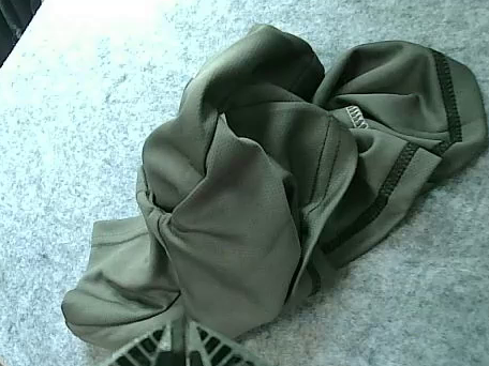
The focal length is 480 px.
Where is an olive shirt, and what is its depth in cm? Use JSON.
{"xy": [289, 163], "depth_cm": 24.2}
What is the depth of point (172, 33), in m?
0.362
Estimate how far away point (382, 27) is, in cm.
29.5
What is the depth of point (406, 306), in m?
0.249
